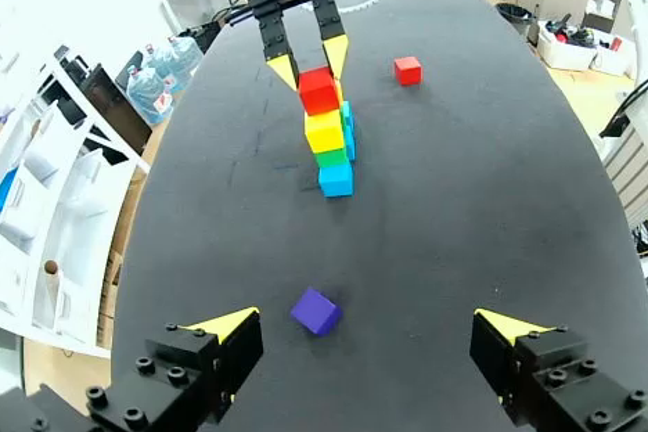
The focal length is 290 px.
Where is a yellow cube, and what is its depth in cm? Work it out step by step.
Position in the image: (321, 128)
Opposite edges: (321, 114), (326, 151)
Apparent span = √((326 - 321)² + (151 - 114)²) = 37 px
Physical span ≈ 3.5 cm
Depth = focal length · physical span / apparent span = 290 · 3.5 / 37 = 27.4 cm
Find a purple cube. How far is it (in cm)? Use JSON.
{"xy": [316, 312], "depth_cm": 23.5}
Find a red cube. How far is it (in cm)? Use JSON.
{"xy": [319, 96], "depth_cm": 23.7}
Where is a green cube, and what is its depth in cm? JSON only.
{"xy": [334, 158], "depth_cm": 28.6}
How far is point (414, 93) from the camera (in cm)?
38.4
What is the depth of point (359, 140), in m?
0.354
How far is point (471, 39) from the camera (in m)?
0.445
